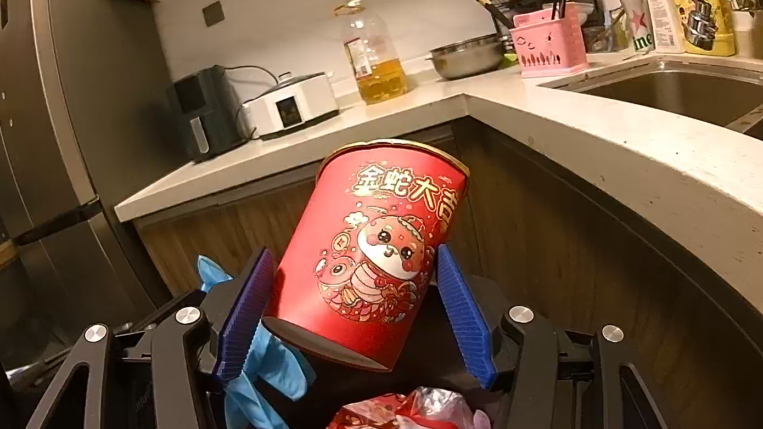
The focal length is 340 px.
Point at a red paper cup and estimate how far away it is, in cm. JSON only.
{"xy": [353, 275], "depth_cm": 10.2}
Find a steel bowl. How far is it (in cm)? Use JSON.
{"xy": [481, 55], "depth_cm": 91.6}
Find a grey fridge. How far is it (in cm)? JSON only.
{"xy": [76, 77], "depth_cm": 69.8}
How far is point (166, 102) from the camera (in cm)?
115.9
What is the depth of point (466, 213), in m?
0.737
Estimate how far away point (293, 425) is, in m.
0.257
